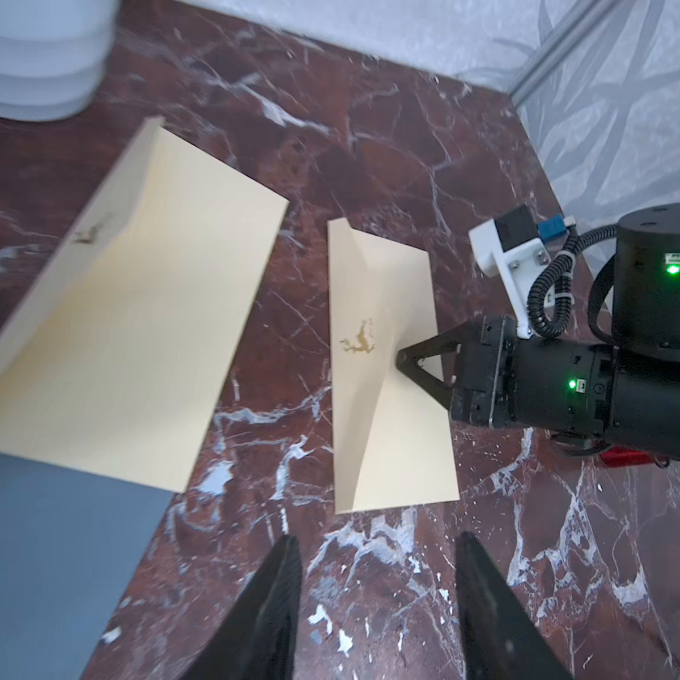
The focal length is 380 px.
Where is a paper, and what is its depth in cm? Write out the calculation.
Pixel: (391, 426)
Opposite edges: (385, 239), (397, 506)
Size in pixels = √((397 − 385)² + (506 − 239)²) = 267 px
True size ≈ 22.0 cm
Distance = focal length × true size ÷ size in pixels = 380 × 22.0 ÷ 267 = 31.3 cm
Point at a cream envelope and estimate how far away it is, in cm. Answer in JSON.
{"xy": [93, 388], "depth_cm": 21.0}
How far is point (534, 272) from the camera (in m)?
0.269
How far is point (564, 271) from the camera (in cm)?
25.0
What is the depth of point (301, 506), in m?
0.249
